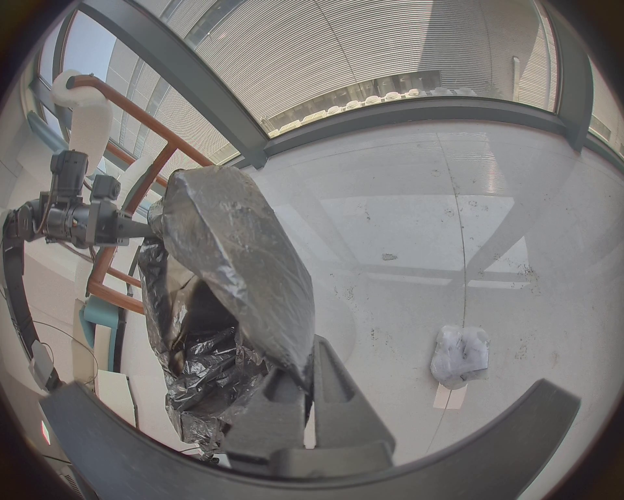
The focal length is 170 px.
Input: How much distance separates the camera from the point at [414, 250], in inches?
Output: 12.2 in
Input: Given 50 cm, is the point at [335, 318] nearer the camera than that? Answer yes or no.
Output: Yes
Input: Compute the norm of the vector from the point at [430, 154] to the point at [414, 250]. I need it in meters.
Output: 0.295 m
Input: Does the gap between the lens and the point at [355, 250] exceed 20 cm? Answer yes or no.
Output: Yes
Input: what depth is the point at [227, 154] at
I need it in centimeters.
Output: 92.8 cm
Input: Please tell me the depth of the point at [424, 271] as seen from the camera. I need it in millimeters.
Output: 286 mm
